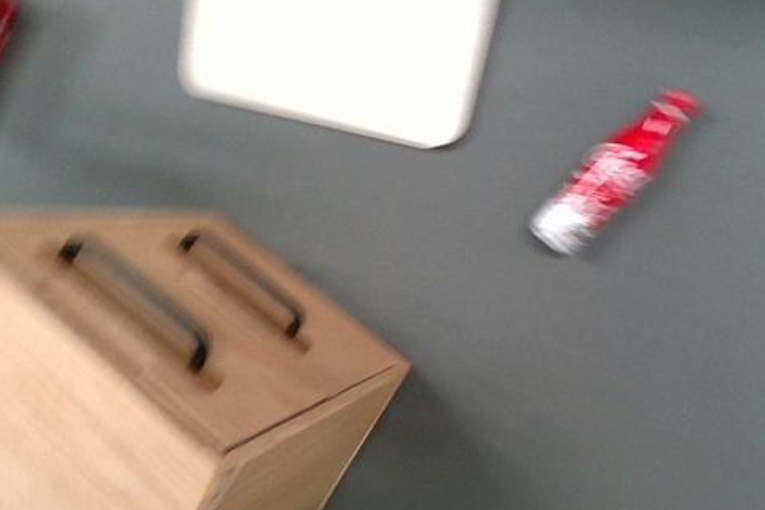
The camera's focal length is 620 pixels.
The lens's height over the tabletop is 26.6 inches.
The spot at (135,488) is 13.4 inches above the tabletop.
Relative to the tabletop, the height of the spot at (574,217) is 1.9 inches.
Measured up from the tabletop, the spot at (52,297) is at 12.5 inches.
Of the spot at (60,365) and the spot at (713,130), the spot at (713,130) is lower.
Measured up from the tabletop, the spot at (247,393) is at 9.9 inches.
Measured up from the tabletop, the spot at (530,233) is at 0.0 inches.
